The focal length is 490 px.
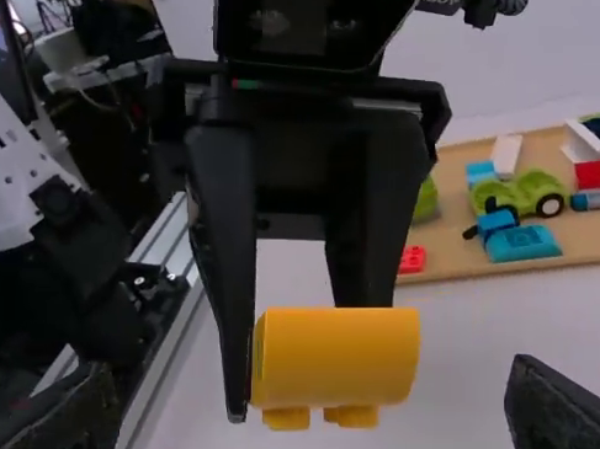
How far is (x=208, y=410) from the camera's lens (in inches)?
16.85

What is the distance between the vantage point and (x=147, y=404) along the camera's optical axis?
1.439 ft

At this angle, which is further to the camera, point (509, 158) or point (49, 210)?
point (509, 158)

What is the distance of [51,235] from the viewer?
0.35m

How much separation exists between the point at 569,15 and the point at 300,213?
2.227 ft

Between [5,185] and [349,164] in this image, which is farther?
[5,185]

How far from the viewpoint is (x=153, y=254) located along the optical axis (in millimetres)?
615

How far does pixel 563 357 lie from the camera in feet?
1.20

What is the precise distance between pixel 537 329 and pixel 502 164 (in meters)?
0.24

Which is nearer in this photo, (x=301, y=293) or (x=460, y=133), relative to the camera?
(x=301, y=293)

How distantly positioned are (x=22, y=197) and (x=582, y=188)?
0.51 meters

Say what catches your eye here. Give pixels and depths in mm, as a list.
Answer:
- yellow block [335,357]: 91 mm

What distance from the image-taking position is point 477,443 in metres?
0.33

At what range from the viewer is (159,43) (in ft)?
5.07

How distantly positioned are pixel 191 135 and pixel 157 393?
37.4 centimetres

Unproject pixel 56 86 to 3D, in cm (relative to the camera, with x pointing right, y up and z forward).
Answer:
(-79.7, 45.1, 156.7)

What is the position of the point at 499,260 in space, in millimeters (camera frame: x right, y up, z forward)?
(188, -33, 451)

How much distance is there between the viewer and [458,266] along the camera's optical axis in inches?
18.75
